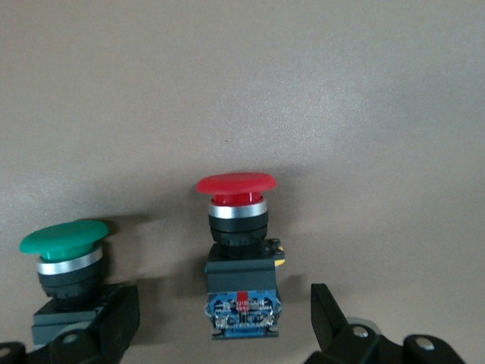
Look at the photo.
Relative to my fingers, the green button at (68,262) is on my left.
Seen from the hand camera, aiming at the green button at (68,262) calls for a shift up.
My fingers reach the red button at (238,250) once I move 0 in to the right, 1 in up and 1 in back.
